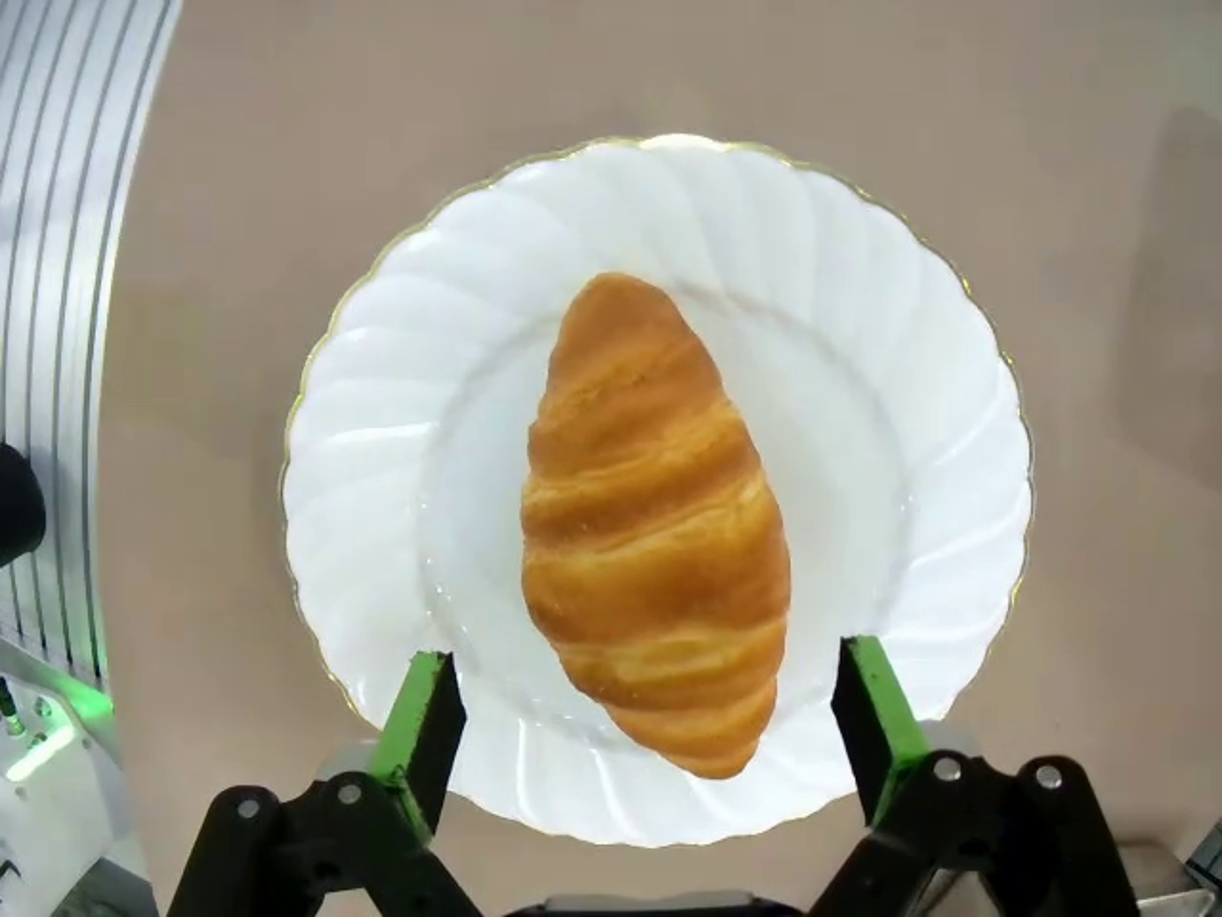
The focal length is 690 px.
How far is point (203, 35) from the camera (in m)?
0.16
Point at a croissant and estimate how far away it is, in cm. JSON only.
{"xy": [655, 558], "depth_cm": 15.2}
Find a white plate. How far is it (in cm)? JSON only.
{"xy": [867, 377], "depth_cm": 17.9}
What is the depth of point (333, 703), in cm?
22.3
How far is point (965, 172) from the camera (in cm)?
16.7
